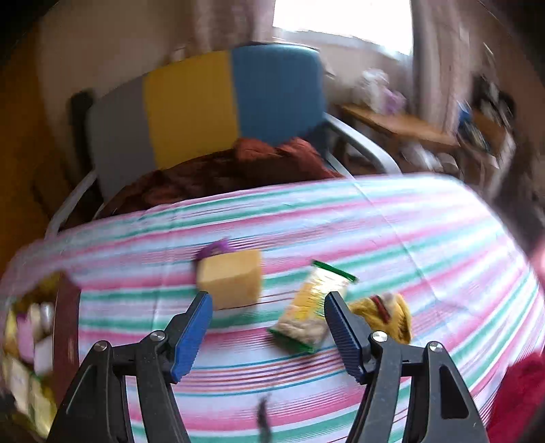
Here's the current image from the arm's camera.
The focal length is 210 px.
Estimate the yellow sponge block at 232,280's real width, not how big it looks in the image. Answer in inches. 2.6in
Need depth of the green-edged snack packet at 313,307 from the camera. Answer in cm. 20.7cm
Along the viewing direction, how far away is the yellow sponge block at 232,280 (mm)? 199mm
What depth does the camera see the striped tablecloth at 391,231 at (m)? 0.295m
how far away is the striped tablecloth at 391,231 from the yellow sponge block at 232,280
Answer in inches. 10.1in
